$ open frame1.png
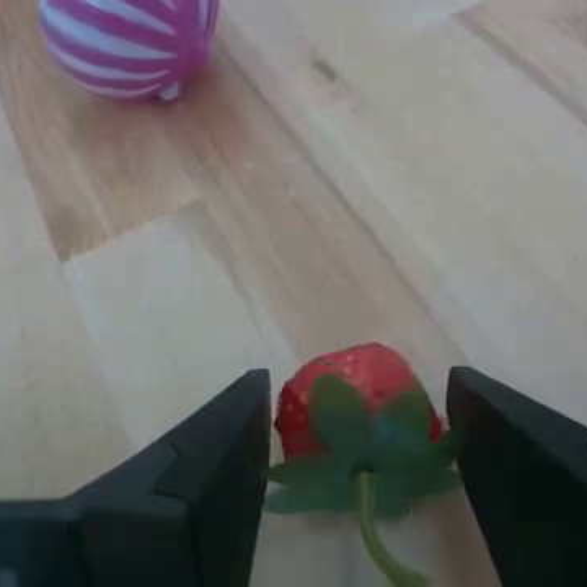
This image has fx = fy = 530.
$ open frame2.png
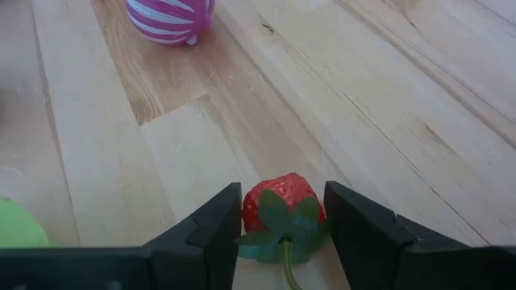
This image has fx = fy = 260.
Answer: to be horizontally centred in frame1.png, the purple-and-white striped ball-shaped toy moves right.
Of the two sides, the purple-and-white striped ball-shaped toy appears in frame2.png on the left.
